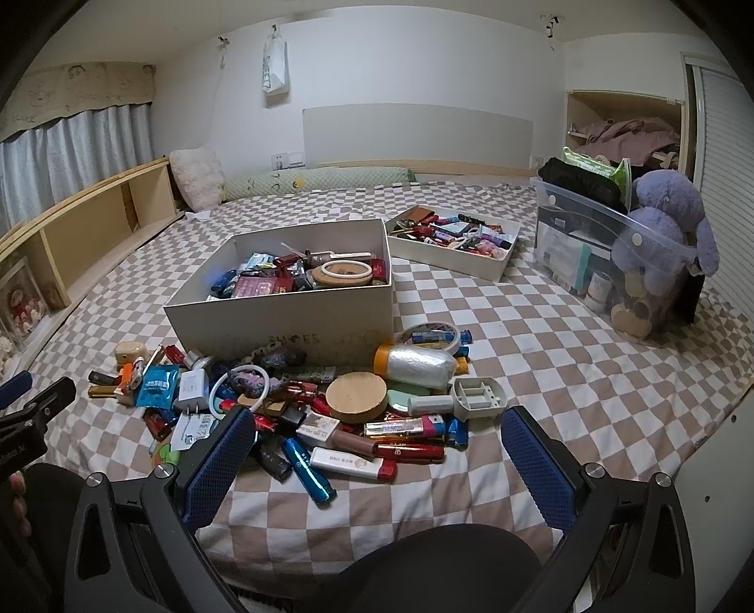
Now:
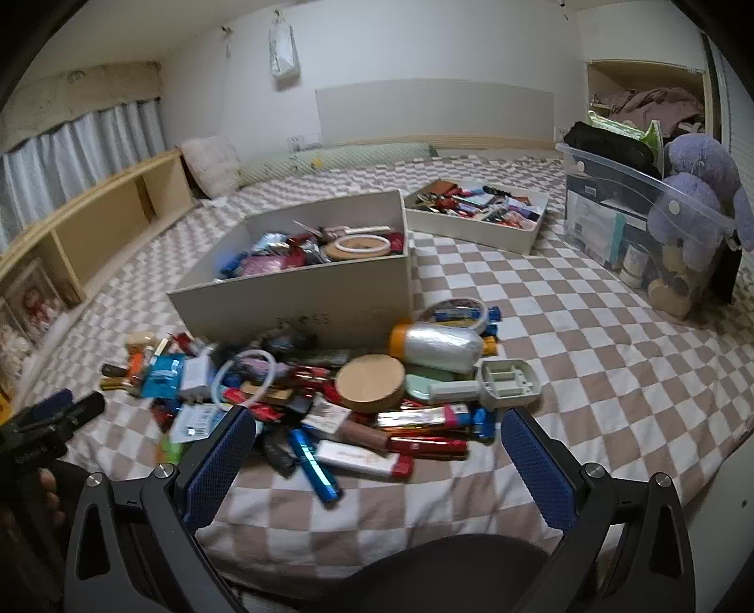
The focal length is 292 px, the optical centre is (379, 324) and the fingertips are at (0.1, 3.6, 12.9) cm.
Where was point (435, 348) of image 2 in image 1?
[414, 367]
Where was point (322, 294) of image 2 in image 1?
[312, 316]
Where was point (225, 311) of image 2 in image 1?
[219, 328]
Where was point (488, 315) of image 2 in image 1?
[461, 338]
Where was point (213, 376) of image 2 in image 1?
[209, 388]
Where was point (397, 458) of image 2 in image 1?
[382, 462]
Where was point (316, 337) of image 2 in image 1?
[306, 355]
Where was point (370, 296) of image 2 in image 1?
[357, 320]
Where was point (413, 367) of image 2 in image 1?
[393, 383]
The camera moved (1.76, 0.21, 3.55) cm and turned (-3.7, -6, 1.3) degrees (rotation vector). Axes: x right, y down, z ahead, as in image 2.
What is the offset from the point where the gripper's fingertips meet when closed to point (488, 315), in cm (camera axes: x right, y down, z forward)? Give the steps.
Same point in image 1: (461, 338)
Lens distortion: small
Corrected for the turn = (461, 338) rotated by (3.7, 6, -1.3) degrees = (495, 317)
Shift in x = 495 - 488 = 7 px, too small to triangulate
Depth by eye ≈ 34.4 cm
Right of the camera ≈ 13.5 cm
Down from the camera ≈ -1.1 cm
Offset = (right, down, depth) - fingertips = (13.5, -1.1, 34.4) - (0.1, 3.6, 12.9) = (13.4, -4.7, 21.5) cm
Between the fingers? no
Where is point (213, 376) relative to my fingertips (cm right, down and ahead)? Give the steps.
Same point in image 1: (209, 388)
Lens distortion: too large to triangulate
Depth by eye ≈ 28.8 cm
Right of the camera ≈ -18.8 cm
Down from the camera ≈ 5.9 cm
Offset = (right, down, depth) - fingertips = (-18.8, 5.9, 28.8) - (0.1, 3.6, 12.9) = (-18.9, 2.3, 15.9) cm
Between the fingers? no
